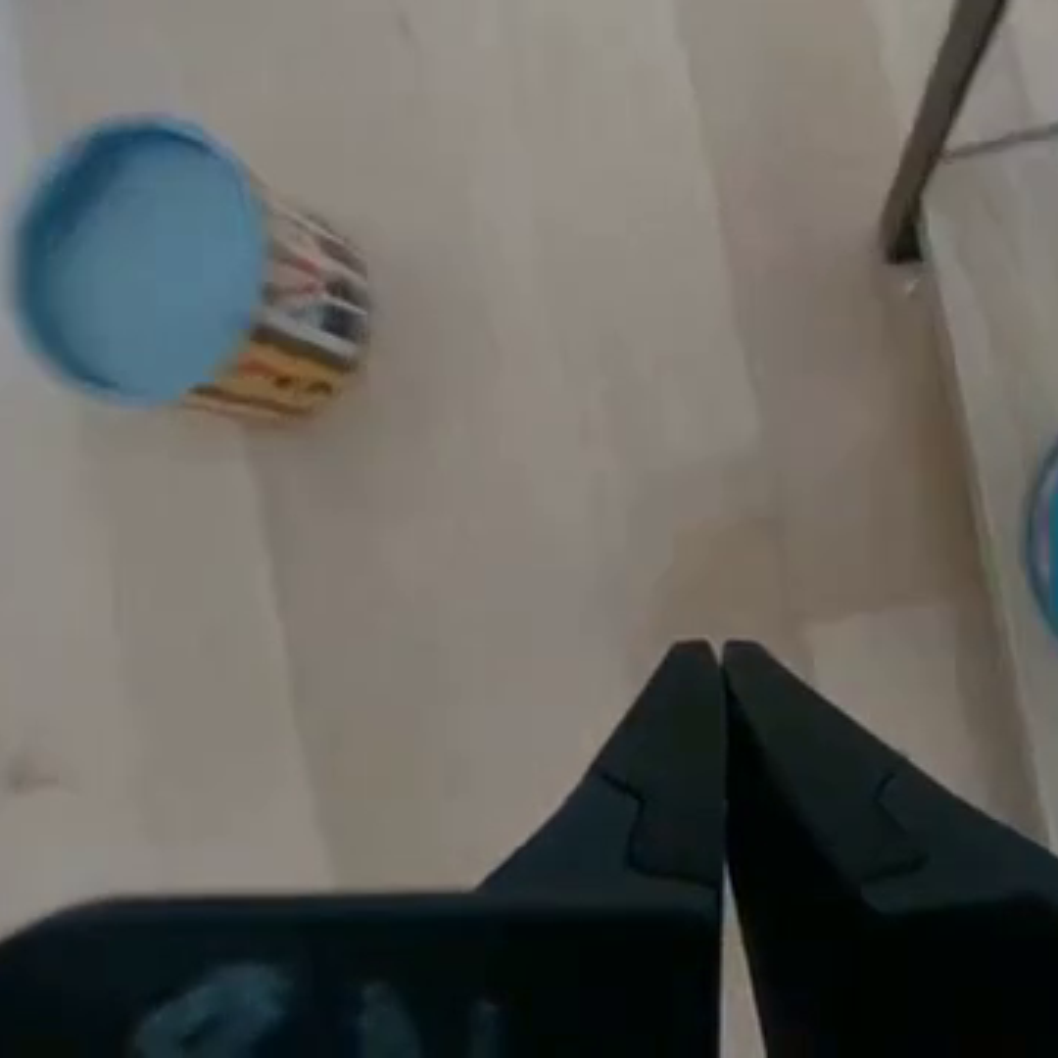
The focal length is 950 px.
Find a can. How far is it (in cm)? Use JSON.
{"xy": [192, 289], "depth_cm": 21.4}
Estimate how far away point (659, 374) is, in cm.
24.9
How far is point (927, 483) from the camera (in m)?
0.238
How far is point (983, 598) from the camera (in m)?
0.235
